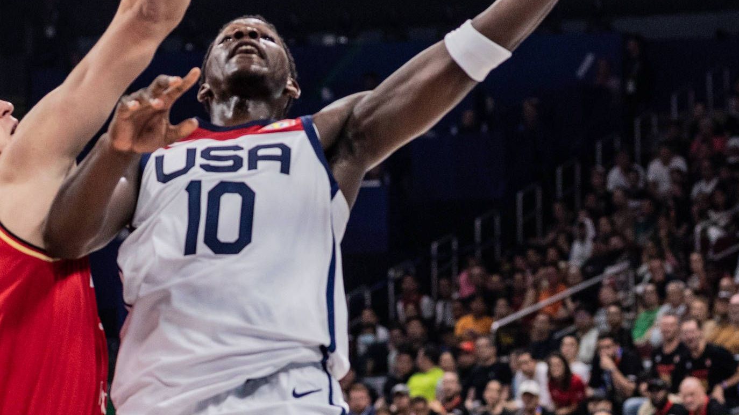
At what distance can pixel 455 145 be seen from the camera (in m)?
25.7

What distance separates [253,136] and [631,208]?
61.2 feet

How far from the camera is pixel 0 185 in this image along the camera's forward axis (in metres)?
3.96

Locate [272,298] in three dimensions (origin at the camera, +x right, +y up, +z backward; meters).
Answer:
(-0.21, -0.20, -4.05)

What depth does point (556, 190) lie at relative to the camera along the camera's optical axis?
25529 mm

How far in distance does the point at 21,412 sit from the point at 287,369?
59 cm

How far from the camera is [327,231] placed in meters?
4.18

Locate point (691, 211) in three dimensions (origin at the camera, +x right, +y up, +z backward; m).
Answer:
(3.79, -0.05, -21.98)

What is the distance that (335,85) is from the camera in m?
26.8

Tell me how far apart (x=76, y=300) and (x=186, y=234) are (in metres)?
0.29

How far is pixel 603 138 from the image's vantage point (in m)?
26.1

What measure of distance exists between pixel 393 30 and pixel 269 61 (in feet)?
79.9

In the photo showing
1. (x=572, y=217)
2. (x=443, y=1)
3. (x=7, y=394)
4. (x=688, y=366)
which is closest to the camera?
(x=7, y=394)

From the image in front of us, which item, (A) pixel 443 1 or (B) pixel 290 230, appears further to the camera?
(A) pixel 443 1

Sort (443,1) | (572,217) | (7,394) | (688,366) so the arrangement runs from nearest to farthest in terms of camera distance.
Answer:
(7,394) → (688,366) → (572,217) → (443,1)

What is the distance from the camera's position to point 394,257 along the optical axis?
83.3 ft

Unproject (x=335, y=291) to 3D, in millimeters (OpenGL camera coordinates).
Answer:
(-79, -194, -4239)

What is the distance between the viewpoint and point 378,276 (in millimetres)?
25352

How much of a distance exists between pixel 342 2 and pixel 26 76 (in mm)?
5542

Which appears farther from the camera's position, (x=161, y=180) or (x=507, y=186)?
(x=507, y=186)

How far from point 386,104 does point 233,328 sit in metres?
0.64

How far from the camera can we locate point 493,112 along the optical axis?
26.9 m
